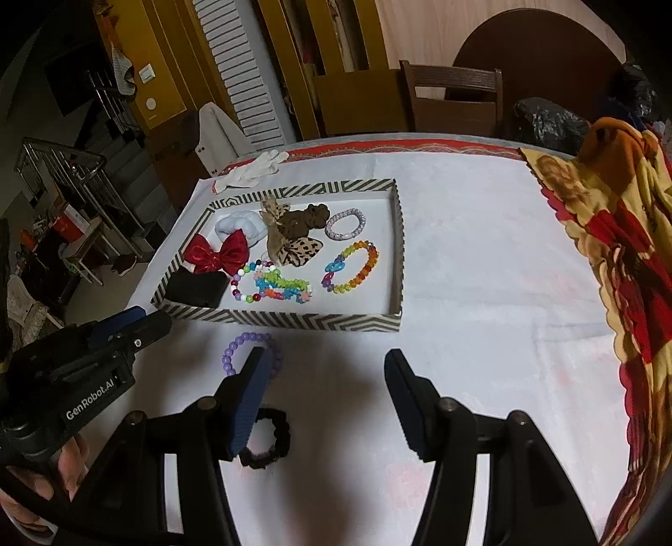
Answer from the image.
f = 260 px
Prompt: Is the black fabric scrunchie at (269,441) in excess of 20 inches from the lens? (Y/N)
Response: N

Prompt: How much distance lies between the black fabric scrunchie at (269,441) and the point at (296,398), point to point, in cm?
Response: 5.0 centimeters

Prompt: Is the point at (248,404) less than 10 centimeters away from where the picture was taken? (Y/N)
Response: Y

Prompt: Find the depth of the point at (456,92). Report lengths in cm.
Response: 71.4 centimeters

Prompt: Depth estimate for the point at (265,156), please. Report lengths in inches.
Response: 22.1 inches

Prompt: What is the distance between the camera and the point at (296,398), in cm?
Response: 22.6 centimeters

